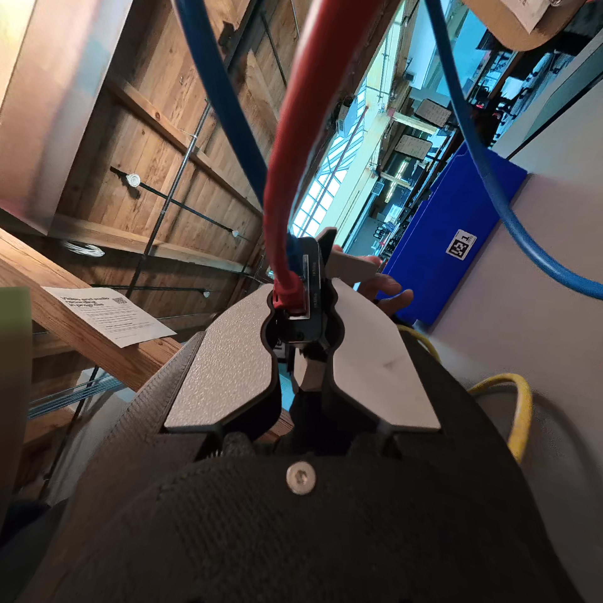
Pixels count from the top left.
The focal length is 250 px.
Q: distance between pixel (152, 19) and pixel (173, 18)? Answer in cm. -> around 24.0 cm
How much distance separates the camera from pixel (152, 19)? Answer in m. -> around 2.138 m
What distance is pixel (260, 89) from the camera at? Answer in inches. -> around 131.8 in
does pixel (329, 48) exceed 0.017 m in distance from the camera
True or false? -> true
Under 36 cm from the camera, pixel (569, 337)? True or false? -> true
